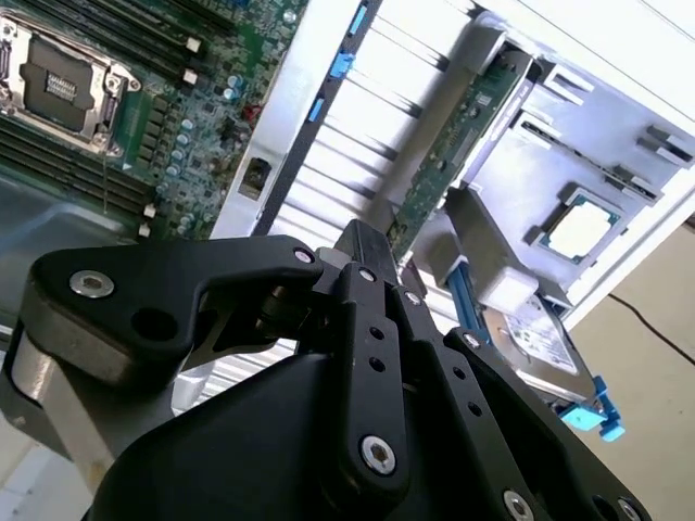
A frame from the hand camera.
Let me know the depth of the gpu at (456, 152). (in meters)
about 0.294 meters

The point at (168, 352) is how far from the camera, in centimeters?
about 6.6 centimeters

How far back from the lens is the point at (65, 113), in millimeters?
about 320 millimeters

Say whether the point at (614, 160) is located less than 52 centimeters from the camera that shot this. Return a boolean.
true

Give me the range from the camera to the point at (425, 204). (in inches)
about 12.1 inches

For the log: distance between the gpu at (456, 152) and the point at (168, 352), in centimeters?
about 26.4 centimeters

